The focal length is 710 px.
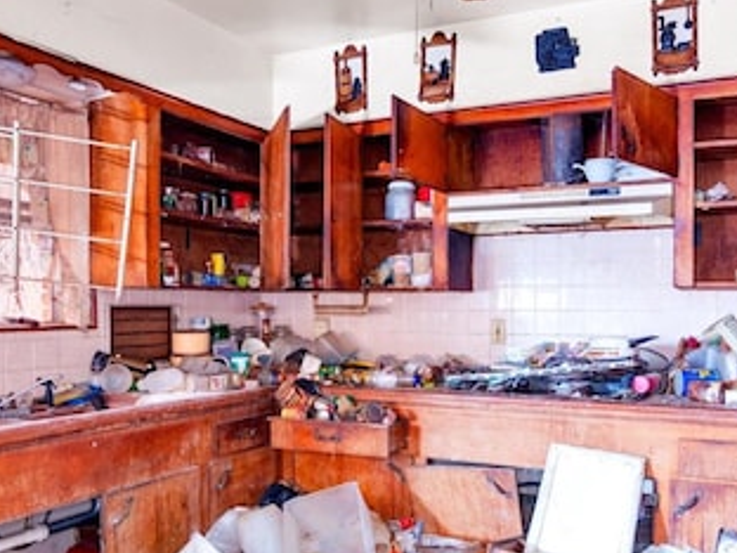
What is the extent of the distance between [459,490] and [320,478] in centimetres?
65

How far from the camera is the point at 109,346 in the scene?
120 inches

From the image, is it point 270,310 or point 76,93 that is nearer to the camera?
point 76,93

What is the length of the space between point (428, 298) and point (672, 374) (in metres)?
1.28

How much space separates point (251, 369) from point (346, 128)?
1.19m

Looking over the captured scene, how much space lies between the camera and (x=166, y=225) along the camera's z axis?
3.35 m

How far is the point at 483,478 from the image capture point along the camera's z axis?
2.69 m

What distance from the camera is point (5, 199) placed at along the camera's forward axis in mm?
2700

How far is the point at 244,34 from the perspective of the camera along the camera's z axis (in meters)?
3.62

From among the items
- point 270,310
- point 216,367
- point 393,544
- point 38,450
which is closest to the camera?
point 38,450

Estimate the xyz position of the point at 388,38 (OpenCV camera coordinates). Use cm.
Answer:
(11, -113, 358)

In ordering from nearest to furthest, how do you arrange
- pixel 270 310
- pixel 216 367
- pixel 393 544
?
1. pixel 393 544
2. pixel 216 367
3. pixel 270 310

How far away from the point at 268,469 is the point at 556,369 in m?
1.32

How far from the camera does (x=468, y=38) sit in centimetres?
338

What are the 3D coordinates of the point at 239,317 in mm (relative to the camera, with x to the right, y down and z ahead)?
(-658, 229, 3780)

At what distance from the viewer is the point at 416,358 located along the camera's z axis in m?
3.59

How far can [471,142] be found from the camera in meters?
3.56

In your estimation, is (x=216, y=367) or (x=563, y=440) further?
(x=216, y=367)

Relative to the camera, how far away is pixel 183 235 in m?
3.45

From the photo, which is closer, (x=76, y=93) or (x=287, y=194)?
(x=76, y=93)

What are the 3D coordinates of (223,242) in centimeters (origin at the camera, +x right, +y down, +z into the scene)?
(-71, -16, 368)

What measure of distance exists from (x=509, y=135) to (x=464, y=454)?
162cm

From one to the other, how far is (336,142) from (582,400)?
159cm
